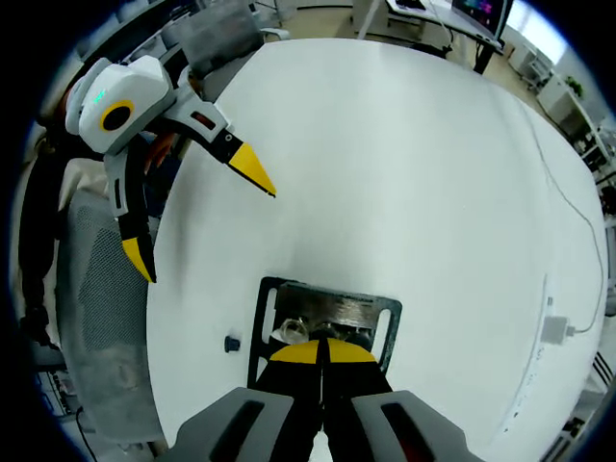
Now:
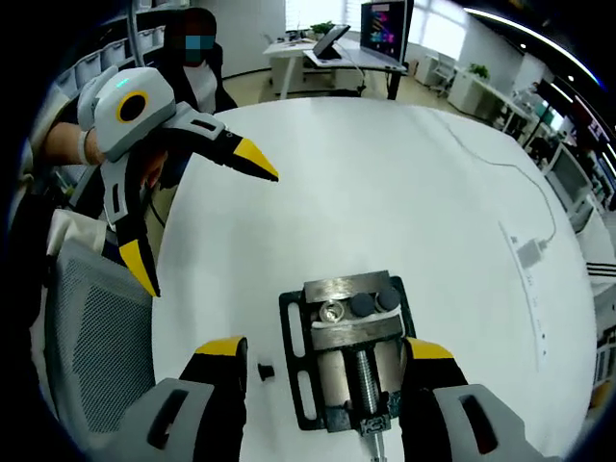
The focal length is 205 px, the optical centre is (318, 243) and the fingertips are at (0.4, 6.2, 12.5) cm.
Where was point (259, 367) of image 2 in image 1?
[227, 339]
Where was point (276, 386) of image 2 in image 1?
[238, 359]
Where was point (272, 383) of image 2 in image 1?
[235, 356]
